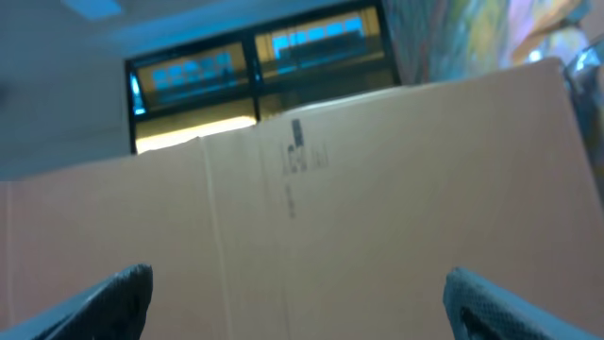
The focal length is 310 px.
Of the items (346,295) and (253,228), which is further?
(253,228)

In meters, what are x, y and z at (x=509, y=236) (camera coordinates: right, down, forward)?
(0.408, 0.132, 0.589)

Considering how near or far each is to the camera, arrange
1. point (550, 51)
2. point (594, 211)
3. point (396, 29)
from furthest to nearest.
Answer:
1. point (396, 29)
2. point (550, 51)
3. point (594, 211)

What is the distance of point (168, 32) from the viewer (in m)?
2.696

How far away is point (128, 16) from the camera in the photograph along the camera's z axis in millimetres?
2717

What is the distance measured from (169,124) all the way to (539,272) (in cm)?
284.5

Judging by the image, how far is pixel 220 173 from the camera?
74.0 centimetres

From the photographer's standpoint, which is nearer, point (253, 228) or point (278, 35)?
point (253, 228)

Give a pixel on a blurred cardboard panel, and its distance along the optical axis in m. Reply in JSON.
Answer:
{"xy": [378, 217], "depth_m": 0.648}

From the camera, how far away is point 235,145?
2.430ft

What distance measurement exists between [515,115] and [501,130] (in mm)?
41

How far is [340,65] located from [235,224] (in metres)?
2.211

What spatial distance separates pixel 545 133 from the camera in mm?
594

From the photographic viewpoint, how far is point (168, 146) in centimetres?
78.3

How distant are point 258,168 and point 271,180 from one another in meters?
0.044

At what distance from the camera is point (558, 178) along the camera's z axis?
1.907 feet

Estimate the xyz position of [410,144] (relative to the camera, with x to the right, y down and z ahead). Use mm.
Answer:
(235, -52, 649)

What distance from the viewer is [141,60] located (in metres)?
2.885
